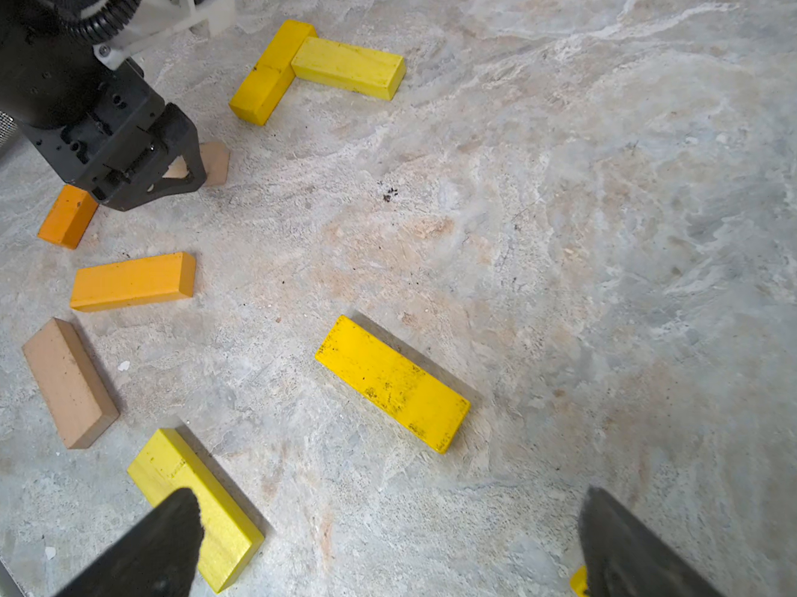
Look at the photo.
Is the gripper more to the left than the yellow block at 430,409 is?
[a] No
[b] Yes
b
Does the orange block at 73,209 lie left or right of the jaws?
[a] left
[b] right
a
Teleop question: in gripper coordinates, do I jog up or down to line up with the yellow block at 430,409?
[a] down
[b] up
a
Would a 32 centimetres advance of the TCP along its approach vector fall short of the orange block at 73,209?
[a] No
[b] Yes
a
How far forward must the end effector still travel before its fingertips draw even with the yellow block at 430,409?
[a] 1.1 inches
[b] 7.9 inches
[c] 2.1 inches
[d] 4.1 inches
d
